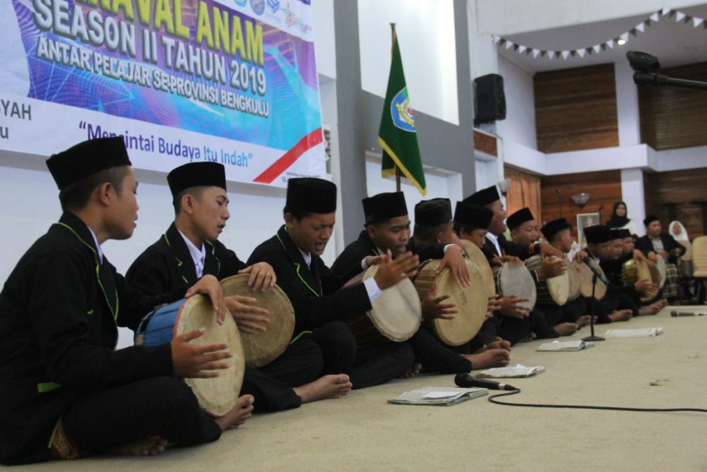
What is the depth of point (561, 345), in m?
5.184
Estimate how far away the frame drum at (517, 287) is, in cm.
549.2
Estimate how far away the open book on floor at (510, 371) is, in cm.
397.3
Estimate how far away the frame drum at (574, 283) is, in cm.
677.0
